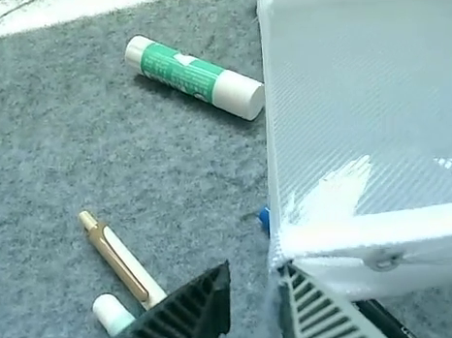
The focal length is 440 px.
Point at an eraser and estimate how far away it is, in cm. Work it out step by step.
Pixel: (113, 316)
Edge pixels: (100, 321), (122, 304)
Size in the image = √((122 − 100)² + (321 − 304)²) = 28 px
True size ≈ 1.1 cm
Depth = focal length × true size ÷ size in the image = 440 × 1.1 ÷ 28 = 17.3 cm
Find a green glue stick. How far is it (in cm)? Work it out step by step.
Pixel: (227, 89)
Edge pixels: (188, 94), (201, 60)
Size in the image = √((201 − 188)² + (94 − 60)²) = 36 px
True size ≈ 1.9 cm
Depth = focal length × true size ÷ size in the image = 440 × 1.9 ÷ 36 = 23.2 cm
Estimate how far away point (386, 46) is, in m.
0.233
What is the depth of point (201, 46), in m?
0.261
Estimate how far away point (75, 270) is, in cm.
20.3
